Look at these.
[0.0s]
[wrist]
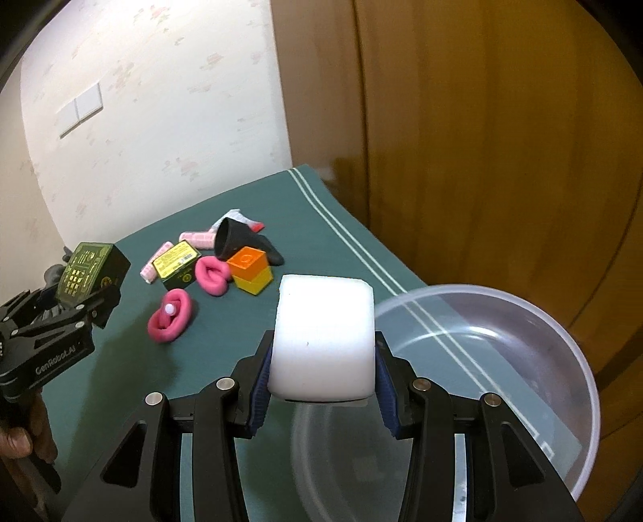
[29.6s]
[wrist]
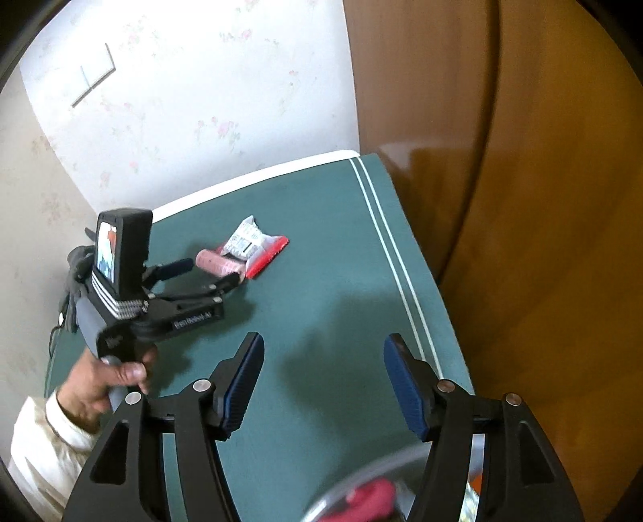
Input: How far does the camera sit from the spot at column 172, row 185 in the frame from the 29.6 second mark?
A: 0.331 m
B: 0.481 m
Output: B
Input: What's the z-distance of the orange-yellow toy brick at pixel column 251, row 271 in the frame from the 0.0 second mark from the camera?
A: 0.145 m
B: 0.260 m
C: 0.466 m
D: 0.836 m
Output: B
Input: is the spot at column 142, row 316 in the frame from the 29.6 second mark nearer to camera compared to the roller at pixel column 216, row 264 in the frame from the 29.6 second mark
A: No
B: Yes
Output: B
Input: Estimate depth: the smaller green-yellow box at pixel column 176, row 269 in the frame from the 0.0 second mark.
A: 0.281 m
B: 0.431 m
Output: A
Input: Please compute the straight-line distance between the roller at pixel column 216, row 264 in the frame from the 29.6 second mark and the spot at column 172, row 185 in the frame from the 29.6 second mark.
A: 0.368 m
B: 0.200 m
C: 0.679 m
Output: A
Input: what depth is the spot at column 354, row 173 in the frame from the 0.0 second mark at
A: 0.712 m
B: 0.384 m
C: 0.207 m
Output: B
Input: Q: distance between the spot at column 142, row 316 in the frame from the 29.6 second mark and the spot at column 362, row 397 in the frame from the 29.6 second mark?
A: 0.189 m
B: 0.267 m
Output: A
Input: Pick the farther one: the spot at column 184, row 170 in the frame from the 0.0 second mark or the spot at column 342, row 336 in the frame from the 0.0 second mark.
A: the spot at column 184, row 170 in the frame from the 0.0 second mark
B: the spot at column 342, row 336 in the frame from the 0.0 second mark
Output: A
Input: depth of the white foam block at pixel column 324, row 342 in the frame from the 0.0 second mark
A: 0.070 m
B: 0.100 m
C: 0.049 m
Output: B
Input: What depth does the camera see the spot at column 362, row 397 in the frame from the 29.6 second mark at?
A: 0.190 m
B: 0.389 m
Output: A
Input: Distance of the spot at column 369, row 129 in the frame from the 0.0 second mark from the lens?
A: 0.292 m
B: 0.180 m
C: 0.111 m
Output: A
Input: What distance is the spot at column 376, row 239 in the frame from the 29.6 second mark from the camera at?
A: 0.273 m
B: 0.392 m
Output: A
